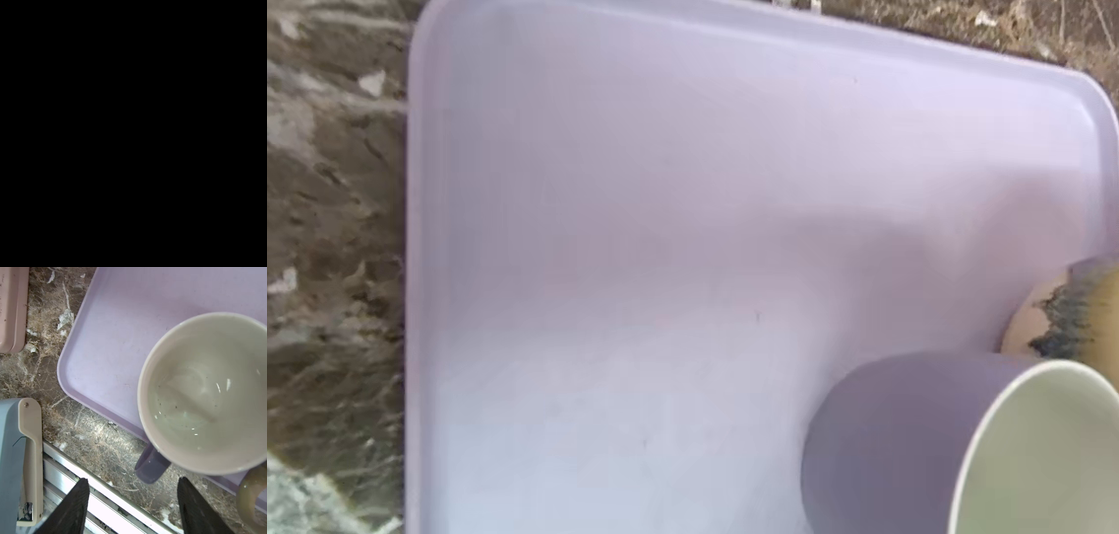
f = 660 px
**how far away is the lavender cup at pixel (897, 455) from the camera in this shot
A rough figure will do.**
The depth is 188 mm.

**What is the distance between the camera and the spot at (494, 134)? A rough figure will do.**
The camera is 211 mm from the spot at (494, 134).

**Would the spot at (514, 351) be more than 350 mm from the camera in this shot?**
no

